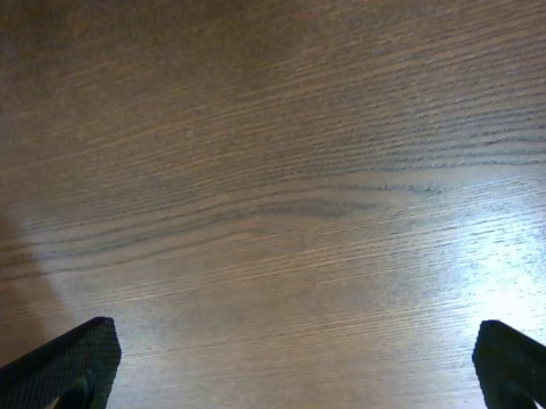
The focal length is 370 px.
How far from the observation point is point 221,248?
21.5 centimetres

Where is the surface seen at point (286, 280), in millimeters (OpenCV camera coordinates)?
(8, 45, 218)

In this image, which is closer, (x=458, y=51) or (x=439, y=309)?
(x=458, y=51)

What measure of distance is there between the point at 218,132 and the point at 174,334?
140mm

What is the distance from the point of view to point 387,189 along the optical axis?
0.618 feet

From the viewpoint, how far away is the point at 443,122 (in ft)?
0.564

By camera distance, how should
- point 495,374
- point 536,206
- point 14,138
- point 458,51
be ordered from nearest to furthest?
point 495,374 < point 458,51 < point 536,206 < point 14,138

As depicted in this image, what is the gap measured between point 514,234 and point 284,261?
0.126m

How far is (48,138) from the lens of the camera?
0.202 meters

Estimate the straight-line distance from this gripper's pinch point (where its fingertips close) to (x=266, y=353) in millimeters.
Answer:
161

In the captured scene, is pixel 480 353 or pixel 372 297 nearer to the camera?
pixel 480 353

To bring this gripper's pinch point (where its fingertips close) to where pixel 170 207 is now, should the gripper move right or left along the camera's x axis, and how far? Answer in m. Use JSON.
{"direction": "left", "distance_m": 0.063}

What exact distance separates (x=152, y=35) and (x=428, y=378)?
257 mm

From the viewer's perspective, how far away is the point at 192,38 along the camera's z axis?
173 mm

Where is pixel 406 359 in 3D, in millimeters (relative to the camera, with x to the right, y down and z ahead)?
(86, 100, 231)

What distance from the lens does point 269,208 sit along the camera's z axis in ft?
0.661

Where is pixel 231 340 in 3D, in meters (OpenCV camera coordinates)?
(-0.027, 0.088, 0.242)

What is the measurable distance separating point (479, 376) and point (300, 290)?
13.4 centimetres

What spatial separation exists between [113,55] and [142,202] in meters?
0.077

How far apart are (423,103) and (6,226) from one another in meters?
0.245

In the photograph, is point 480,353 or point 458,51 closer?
point 480,353

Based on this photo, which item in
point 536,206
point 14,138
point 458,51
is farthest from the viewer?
point 14,138

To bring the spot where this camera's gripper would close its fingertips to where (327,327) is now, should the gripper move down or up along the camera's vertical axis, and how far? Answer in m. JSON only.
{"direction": "down", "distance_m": 0.042}

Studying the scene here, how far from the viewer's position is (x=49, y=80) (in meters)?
0.189

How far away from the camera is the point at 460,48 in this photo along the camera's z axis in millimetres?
159

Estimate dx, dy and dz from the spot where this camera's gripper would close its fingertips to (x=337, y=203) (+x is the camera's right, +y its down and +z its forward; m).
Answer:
(0.029, -0.035, 0.100)

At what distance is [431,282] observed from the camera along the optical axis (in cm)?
20.7
